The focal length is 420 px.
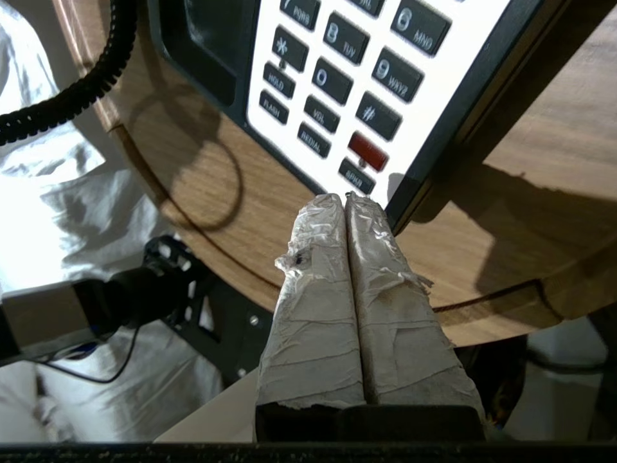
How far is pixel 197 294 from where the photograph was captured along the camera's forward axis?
24.87 inches

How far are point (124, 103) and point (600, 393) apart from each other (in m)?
0.63

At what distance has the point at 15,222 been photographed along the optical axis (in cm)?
72.9

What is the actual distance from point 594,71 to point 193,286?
59.1cm

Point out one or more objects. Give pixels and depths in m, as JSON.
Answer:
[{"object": "lowest keys", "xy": [357, 177], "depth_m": 0.147}]

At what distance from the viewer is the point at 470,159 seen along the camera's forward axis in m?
0.15

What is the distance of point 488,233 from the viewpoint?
0.16m

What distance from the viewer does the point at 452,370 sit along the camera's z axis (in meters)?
0.08

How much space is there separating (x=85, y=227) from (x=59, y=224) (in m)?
0.04

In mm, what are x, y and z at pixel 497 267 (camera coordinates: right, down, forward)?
(75, 14, 164)

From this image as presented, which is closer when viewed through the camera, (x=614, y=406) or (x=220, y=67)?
(x=220, y=67)

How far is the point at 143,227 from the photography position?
2.567 ft

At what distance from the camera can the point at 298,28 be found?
0.13m

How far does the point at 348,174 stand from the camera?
0.489 feet

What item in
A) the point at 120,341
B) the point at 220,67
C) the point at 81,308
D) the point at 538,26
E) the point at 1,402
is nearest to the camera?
the point at 538,26

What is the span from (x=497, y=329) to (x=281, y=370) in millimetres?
125

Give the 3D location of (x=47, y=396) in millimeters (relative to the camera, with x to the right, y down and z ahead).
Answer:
(-783, 495, 1224)

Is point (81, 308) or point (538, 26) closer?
point (538, 26)
